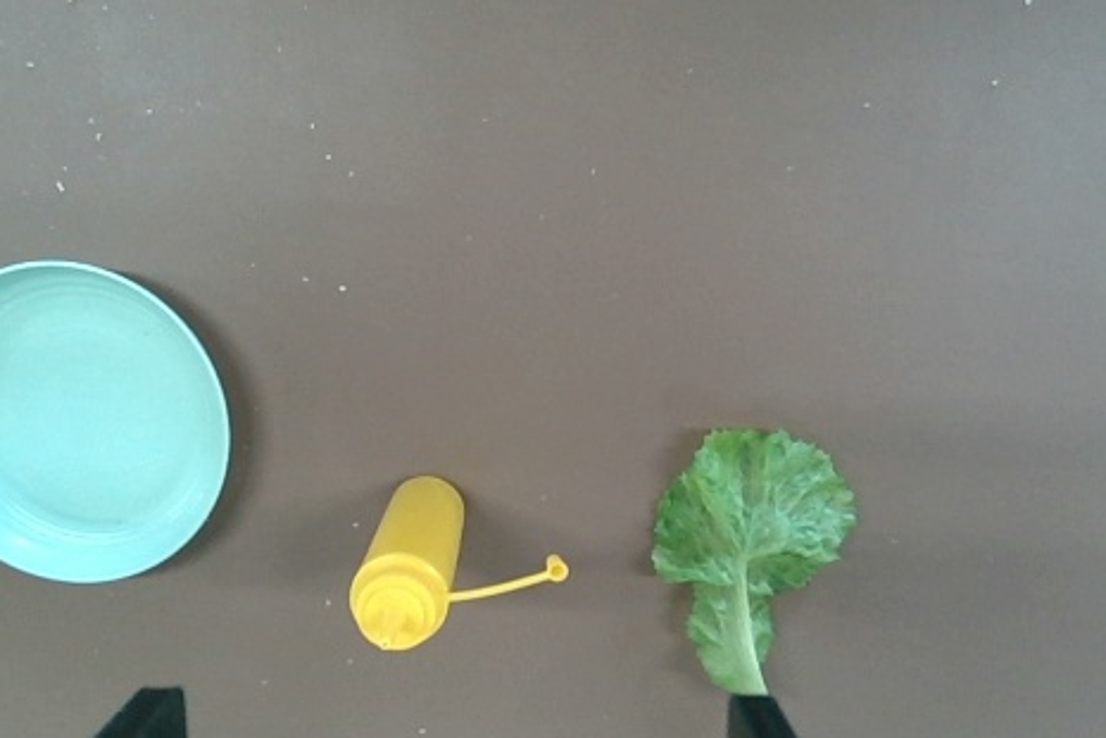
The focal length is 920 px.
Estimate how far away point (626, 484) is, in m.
0.57
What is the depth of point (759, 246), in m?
0.54
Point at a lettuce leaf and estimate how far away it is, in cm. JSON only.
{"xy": [755, 517], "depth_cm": 55.7}
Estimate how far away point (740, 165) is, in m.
0.53
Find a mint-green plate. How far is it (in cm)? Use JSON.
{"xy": [70, 422], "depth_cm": 57.0}
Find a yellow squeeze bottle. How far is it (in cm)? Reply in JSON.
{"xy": [403, 589], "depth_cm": 42.5}
